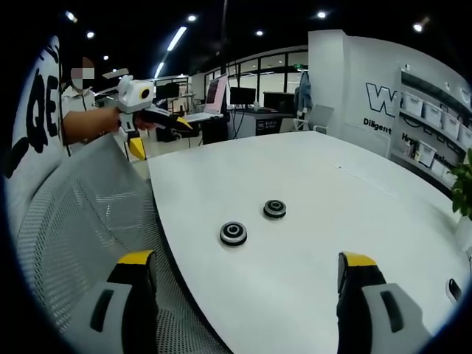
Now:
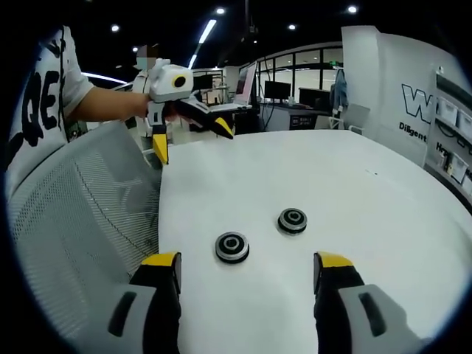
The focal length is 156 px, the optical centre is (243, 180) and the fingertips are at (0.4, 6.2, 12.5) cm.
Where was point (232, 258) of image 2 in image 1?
[235, 241]
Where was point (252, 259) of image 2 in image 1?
[250, 241]
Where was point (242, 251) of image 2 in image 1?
[242, 235]
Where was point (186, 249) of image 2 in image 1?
[191, 239]
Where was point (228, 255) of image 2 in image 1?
[231, 239]
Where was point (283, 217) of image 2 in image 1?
[267, 206]
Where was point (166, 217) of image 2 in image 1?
[168, 218]
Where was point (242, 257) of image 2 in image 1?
[242, 239]
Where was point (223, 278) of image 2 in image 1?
[229, 259]
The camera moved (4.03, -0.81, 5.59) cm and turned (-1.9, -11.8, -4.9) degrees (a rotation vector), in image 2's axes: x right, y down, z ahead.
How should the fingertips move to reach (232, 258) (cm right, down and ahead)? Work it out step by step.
Match in image 1: (235, 241)
Lens distortion: small
With the camera's turn undone = (235, 241) rotated by (1.9, 11.8, 4.9) degrees = (262, 236)
Shift in x = 262 - 232 = 30 px
Pixels from centre = 262 - 243 = 19 px
Depth = (focal length · move right - pixels from centre · move ahead) / shift = (156 · 4.03 - 19 · 5.59) / 30 = (628.68 - 106.21) / 30 = 522.47 / 30 = 17.4 cm
Right of the camera ≈ -1.3 cm
Down from the camera ≈ 9.5 cm
Offset = (right, down, depth) - fingertips = (-1.3, 9.5, 17.4) - (0.4, 6.2, 12.5) = (-1.7, 3.3, 4.9) cm
Between the fingers? no
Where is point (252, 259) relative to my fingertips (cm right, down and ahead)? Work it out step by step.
Match in image 1: (250, 241)
Lens distortion: small
With the camera's turn undone = (250, 241) rotated by (1.9, 11.8, 4.9) degrees = (277, 238)
Shift in x = 277 - 252 = 25 px
Pixels from centre = 277 - 243 = 34 px
Depth = (focal length · move right - pixels from centre · move ahead) / shift = (156 · 4.03 - 34 · 5.59) / 25 = (628.68 - 190.06) / 25 = 438.62 / 25 = 17.5 cm
Right of the camera ≈ 1.2 cm
Down from the camera ≈ 9.6 cm
Offset = (right, down, depth) - fingertips = (1.2, 9.6, 17.5) - (0.4, 6.2, 12.5) = (0.8, 3.4, 5.0) cm
Between the fingers? no
